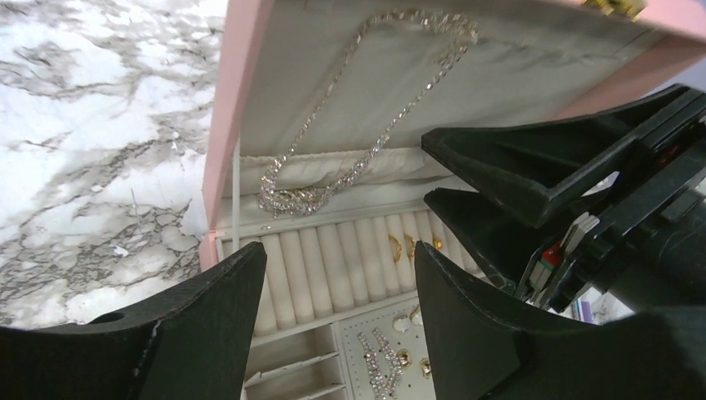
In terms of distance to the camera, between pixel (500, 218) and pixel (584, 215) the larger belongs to pixel (500, 218).
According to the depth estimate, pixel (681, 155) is 152 mm from the camera.
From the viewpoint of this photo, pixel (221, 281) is 100 mm away.
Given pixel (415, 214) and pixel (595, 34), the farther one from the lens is pixel (415, 214).
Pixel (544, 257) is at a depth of 160 mm.
